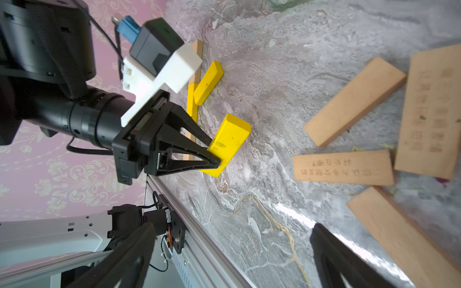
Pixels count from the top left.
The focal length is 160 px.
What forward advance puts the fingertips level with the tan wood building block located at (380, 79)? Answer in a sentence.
The axial distance from the jaws to the tan wood building block located at (380, 79) is 65mm.
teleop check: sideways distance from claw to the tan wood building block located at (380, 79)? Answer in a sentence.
Taken left-right from the claw, the tan wood building block located at (380, 79) is located 111mm right.
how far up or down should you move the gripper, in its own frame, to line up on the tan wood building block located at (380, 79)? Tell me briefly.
You'd move 72mm up.
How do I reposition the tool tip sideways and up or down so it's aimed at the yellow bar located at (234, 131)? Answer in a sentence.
The sideways and vertical offset from the gripper's axis to the yellow bar located at (234, 131) is 3mm right and 19mm up.
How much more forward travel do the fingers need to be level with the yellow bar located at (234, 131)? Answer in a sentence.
Along where the gripper points, the separation between its tips and the yellow bar located at (234, 131) is 97mm.
